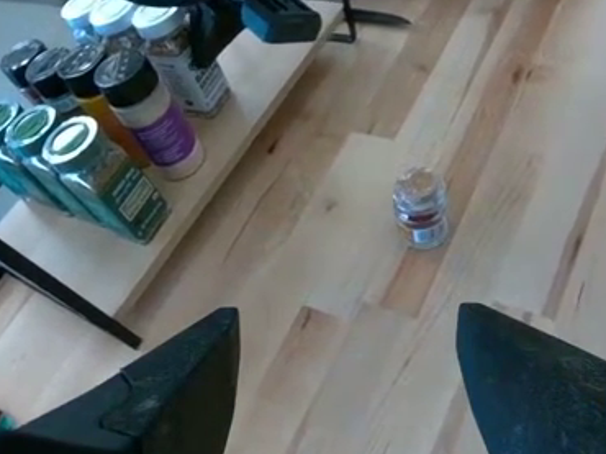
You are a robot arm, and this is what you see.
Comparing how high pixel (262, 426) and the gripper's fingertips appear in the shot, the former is lower.
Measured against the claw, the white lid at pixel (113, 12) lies left.
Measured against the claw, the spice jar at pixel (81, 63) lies left.
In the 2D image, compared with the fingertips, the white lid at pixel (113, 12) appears higher.
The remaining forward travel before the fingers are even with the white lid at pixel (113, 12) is 41 centimetres.
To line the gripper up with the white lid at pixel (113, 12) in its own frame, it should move 17 centimetres left and 8 centimetres up.
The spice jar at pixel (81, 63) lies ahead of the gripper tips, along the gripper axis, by 35 centimetres.
